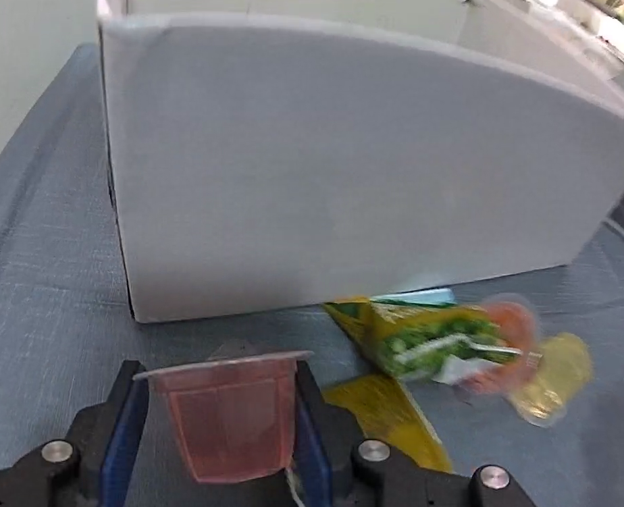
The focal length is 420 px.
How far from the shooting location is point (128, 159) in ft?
0.314

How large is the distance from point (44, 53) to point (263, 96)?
49.2cm

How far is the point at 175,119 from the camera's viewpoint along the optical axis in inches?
3.61

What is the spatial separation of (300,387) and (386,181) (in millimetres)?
70

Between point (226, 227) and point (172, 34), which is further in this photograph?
point (226, 227)

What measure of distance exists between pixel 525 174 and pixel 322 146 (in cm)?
9.7

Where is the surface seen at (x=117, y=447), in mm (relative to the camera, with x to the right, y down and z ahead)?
(-40, 43, 75)

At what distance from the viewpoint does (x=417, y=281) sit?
0.641 ft

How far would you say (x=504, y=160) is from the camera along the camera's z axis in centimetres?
14.4

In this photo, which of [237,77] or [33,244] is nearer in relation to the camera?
[237,77]

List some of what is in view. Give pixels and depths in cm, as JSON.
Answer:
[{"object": "pink jelly cup", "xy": [227, 422], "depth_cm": 10.0}, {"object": "white open box", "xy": [359, 176], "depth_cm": 12.7}]

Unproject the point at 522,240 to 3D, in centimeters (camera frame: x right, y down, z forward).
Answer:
(11.4, -0.7, 20.2)

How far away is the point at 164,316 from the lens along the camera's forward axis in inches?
6.10

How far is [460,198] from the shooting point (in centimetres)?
15.3

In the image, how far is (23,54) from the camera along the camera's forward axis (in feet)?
1.290

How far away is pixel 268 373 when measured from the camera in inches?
3.99

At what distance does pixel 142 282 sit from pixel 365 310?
0.284 feet
